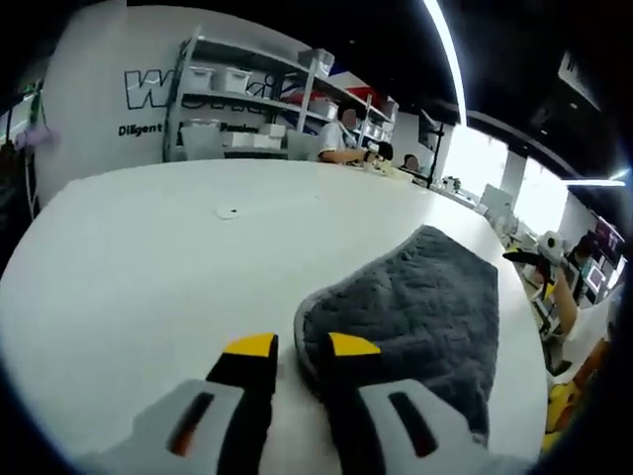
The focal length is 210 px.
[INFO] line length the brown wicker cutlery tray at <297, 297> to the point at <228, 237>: Not in view
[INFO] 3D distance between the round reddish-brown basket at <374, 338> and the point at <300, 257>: Not in the image
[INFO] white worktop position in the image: <149, 256>
